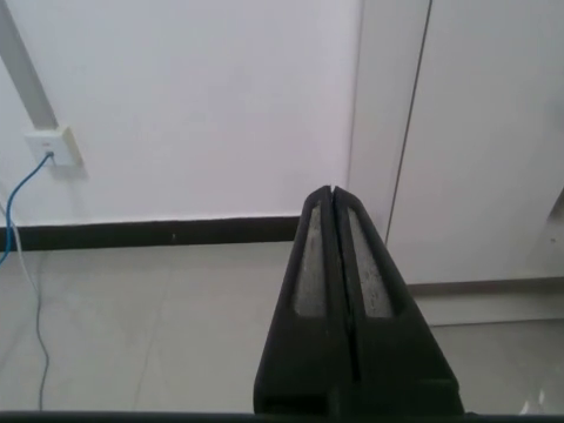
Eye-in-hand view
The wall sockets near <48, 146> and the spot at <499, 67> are seventy-nine centimetres apart.
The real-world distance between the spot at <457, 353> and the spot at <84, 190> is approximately eighty-six centimetres.
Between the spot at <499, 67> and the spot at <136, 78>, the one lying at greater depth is the spot at <136, 78>.
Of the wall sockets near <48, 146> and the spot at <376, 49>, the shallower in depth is the spot at <376, 49>.
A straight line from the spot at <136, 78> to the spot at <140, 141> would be thirteen centimetres long.
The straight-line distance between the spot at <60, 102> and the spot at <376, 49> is sixty-one centimetres.
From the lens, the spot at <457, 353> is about seventy-four centimetres away.
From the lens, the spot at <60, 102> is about seventy-four centimetres away.
